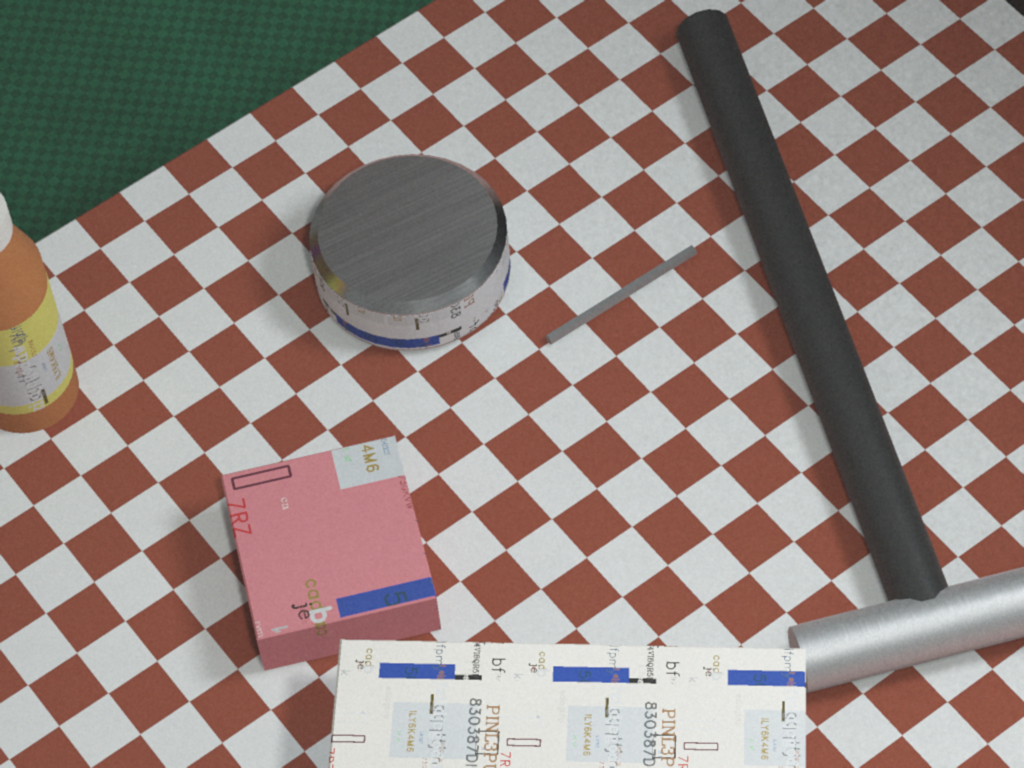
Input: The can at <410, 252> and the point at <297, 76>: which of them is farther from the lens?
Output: point at <297, 76>
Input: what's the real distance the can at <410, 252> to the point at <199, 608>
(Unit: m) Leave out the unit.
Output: 0.18
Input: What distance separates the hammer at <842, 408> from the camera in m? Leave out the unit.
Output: 1.29
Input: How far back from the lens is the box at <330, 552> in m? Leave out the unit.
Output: 1.26
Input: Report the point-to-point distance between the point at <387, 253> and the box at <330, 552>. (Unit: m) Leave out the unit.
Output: 0.14
